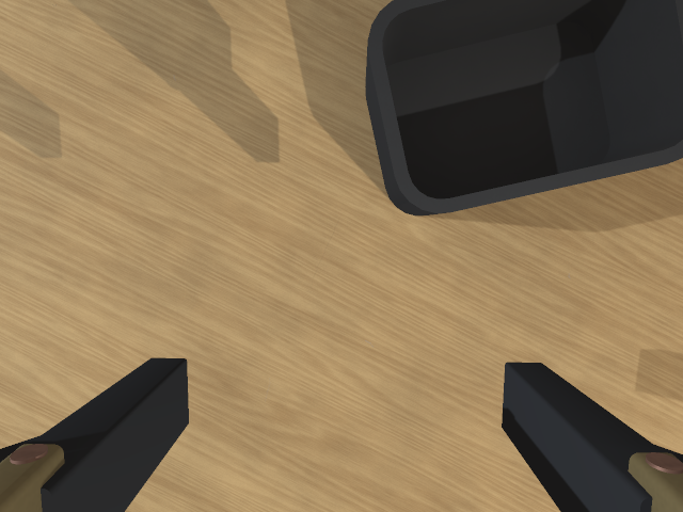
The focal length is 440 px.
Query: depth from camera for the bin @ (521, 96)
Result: ~225 mm.
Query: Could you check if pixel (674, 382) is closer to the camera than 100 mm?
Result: Nope.
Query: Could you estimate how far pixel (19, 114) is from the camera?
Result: ~238 mm.
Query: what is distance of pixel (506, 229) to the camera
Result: ~233 mm.
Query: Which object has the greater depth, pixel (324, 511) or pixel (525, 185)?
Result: Pixel (324, 511).
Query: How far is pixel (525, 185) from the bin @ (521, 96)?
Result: ~77 mm.
